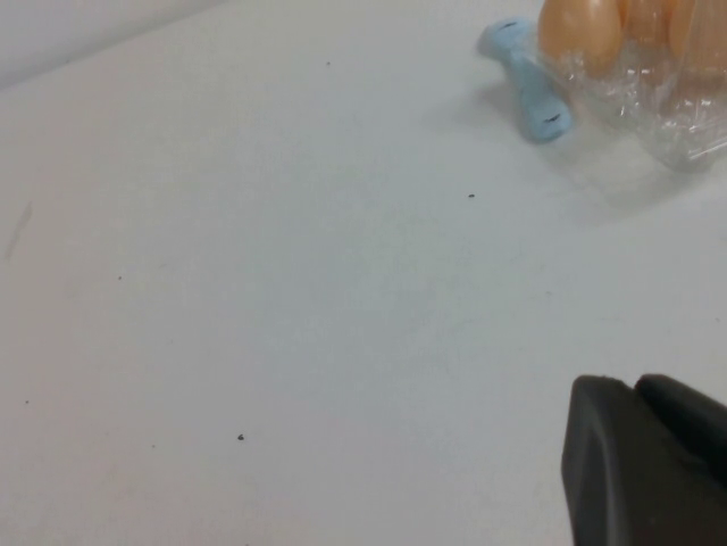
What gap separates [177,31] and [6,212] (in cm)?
30.1

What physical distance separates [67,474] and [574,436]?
282mm

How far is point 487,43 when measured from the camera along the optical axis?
0.51m

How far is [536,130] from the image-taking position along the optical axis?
1.310ft

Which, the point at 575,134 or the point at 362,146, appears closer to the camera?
the point at 575,134

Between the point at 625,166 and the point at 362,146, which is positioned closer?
the point at 625,166

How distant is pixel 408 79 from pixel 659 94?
0.20m

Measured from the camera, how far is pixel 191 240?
1.452 feet

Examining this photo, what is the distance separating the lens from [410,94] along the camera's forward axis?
490mm

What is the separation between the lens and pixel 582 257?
0.32 meters

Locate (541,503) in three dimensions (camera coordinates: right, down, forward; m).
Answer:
(0.061, 0.078, 0.244)

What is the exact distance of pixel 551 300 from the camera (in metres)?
0.31

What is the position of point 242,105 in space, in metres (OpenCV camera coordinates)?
(-0.101, -0.143, 0.568)

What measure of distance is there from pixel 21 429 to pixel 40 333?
76 mm

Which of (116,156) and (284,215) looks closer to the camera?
(284,215)

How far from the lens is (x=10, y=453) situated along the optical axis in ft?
1.15

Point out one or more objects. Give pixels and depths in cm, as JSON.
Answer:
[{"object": "egg box", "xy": [682, 114], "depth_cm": 35.6}]

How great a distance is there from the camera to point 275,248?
0.41 m
